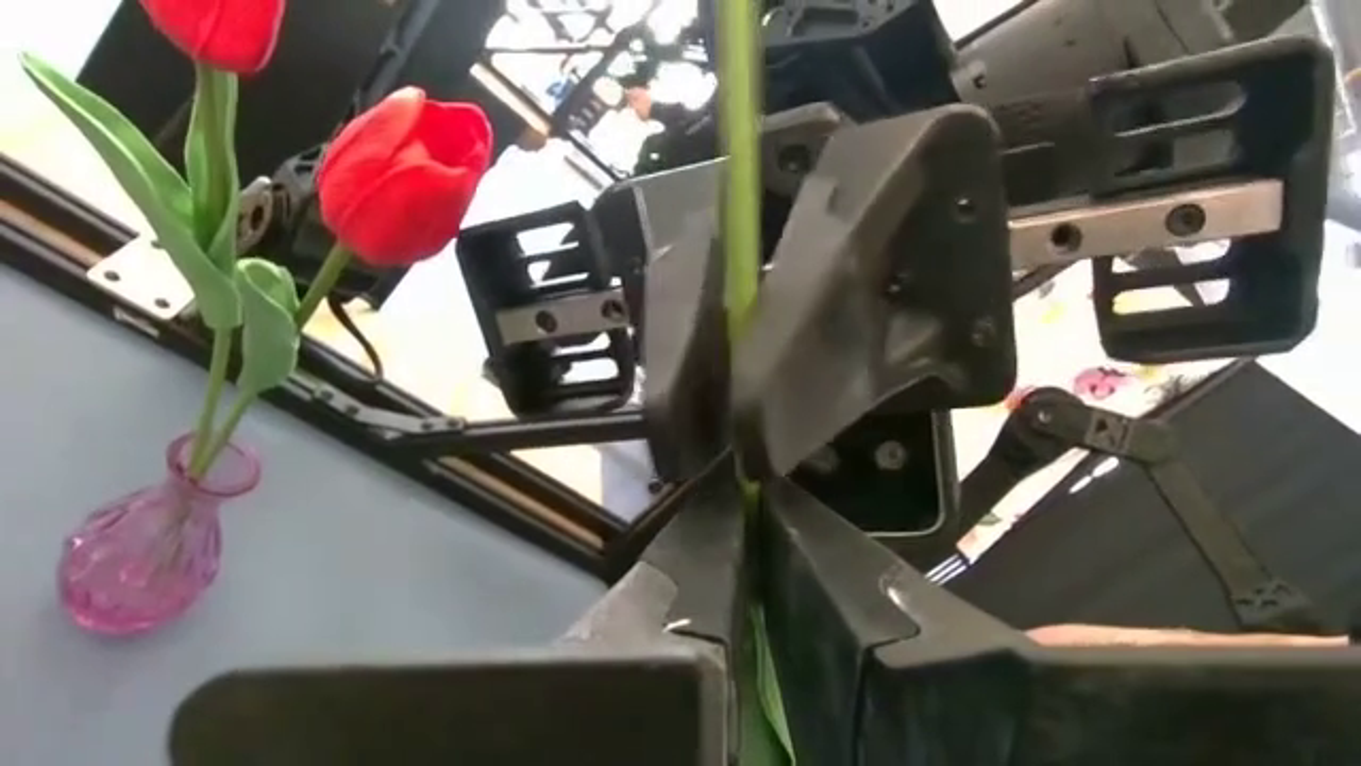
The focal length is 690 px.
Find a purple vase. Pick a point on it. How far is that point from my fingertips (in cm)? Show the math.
Where the fingertips would meet: pixel (751, 510), depth ~ 11.0 cm
Purple vase: pixel (143, 545), depth ~ 30.0 cm
Forward = object depth - fingertip depth = 30.0 - 11.0 = 19.0 cm
Right of the fingertips ~ -25.0 cm
Down from the fingertips ~ 5.0 cm
Distance = sqrt(forward**2 + right**2 + down**2) = sqrt(19.0**2 + (-25.0)**2 + 5.0**2) = 31.8 cm
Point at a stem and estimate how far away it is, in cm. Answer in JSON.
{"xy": [200, 460], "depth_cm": 29.2}
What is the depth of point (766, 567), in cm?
9.2
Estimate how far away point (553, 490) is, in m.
0.635
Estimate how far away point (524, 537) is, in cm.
58.8
